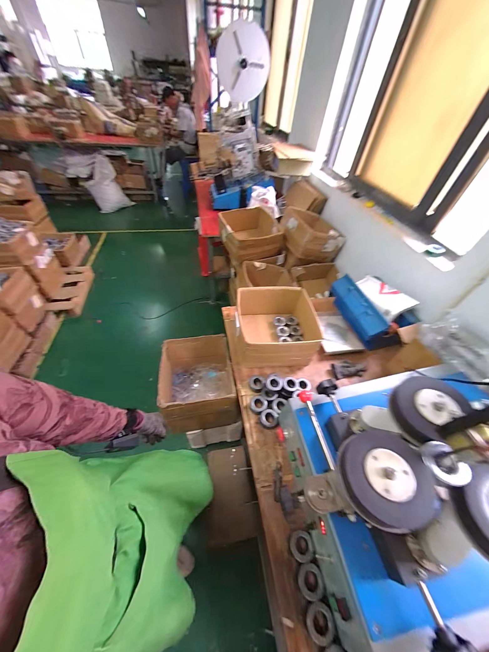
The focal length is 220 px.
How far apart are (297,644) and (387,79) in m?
2.054

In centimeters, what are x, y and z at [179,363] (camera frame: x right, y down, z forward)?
(-33.2, 19.0, 114.8)

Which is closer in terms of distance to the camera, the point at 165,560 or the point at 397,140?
the point at 165,560

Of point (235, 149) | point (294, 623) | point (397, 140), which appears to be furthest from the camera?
point (235, 149)

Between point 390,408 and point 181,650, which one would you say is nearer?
point 390,408

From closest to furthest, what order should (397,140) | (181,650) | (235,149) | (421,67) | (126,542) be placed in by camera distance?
(126,542), (181,650), (421,67), (397,140), (235,149)

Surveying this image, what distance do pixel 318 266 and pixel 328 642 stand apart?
1518mm

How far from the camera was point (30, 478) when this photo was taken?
0.206m

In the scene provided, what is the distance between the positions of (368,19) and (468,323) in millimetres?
1592

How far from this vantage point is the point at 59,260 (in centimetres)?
200.3

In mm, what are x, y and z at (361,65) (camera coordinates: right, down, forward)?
(681, -1514, 1303)

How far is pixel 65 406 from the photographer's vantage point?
0.370m

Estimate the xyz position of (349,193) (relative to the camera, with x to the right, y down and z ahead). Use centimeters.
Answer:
(68.8, -86.8, 146.1)

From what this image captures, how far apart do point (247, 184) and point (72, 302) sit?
1.763 metres

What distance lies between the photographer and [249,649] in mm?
852

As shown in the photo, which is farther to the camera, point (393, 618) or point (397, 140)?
point (397, 140)

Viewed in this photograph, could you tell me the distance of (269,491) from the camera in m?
0.680

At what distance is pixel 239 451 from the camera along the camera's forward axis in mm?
1266

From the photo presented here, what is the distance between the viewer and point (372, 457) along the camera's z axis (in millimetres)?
380

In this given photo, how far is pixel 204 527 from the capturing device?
1.108m

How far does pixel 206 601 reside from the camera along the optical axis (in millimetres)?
930

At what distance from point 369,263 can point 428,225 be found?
29.9 cm

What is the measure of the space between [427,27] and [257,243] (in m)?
1.117
